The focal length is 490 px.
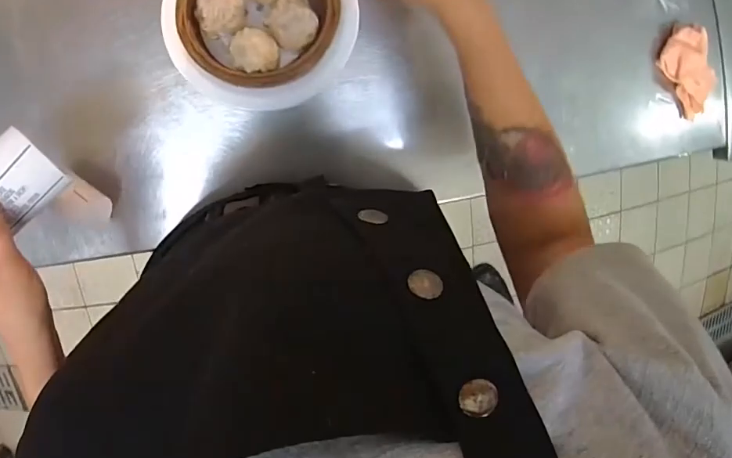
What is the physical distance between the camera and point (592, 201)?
149.0cm

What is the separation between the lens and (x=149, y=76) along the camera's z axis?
0.428m

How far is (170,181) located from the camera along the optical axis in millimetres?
474

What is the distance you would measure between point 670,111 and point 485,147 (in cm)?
39.7

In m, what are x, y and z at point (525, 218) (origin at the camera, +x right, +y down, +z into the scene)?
(0.124, -0.006, 0.360)

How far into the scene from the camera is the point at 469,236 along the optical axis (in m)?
0.582

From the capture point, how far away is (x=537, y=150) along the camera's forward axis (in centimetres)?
34.9

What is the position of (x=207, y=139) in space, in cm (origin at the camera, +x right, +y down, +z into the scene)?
(-16.1, -9.2, 47.2)

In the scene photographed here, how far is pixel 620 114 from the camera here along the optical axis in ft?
1.775

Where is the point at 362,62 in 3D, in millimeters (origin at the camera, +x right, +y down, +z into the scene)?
(1, -196, 555)

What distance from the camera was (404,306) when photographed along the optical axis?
190 mm

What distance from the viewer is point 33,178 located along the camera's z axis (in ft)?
0.930

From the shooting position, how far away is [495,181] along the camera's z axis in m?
0.373
